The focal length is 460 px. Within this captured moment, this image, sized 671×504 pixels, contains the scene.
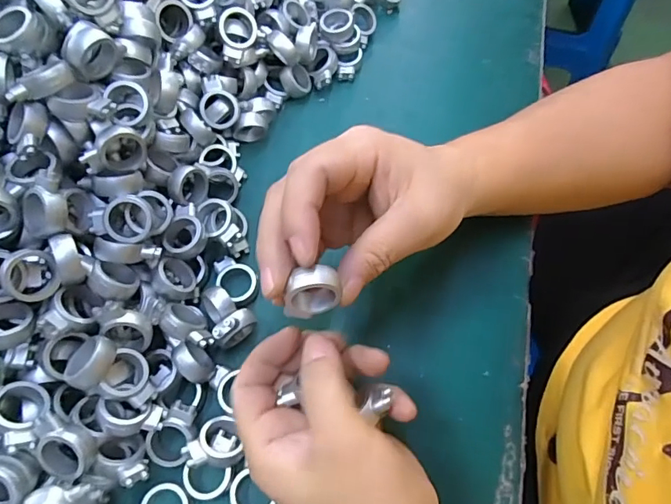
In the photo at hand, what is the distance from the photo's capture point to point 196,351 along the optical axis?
0.261 meters

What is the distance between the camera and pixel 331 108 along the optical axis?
361 millimetres

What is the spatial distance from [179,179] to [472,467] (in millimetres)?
242

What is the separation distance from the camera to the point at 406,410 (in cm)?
22.1

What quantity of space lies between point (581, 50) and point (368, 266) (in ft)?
3.787

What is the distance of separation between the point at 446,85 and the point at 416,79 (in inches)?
0.95

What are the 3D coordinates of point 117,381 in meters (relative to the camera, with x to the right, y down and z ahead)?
(-0.116, 0.068, 0.245)

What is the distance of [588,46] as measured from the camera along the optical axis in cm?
108.9

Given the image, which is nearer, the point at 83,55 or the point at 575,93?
the point at 83,55

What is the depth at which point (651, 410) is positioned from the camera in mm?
227

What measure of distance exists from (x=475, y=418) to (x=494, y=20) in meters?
0.326

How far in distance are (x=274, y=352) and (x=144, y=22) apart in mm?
210

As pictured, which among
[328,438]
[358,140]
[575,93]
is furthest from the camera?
[575,93]

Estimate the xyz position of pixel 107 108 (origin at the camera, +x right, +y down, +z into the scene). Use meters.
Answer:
(-0.124, -0.078, 0.252)

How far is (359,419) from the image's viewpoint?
0.196m

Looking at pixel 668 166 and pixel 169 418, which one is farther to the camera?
pixel 668 166

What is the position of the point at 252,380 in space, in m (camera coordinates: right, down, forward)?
(-0.041, 0.063, 0.227)

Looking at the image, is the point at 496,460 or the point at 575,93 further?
the point at 575,93

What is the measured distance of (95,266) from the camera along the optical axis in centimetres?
24.4

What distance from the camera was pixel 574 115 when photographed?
27.8 centimetres

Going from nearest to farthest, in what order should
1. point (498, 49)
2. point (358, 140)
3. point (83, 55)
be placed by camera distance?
point (358, 140), point (83, 55), point (498, 49)

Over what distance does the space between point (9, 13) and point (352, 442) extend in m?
0.280

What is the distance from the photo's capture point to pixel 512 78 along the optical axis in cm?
37.2
